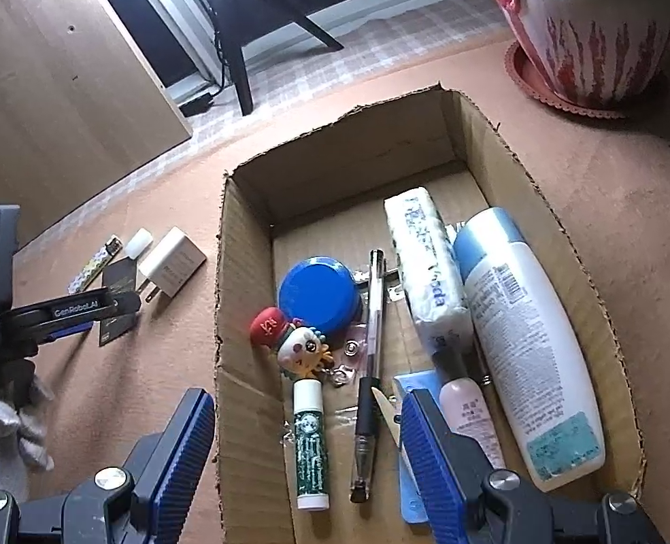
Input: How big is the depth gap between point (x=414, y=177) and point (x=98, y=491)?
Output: 23.2 cm.
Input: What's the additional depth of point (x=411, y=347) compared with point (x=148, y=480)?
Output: 15.9 cm.
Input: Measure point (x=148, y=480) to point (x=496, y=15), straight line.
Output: 53.8 cm.
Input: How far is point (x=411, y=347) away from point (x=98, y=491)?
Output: 18.9 cm.
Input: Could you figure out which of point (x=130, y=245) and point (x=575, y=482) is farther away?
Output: Point (x=130, y=245).
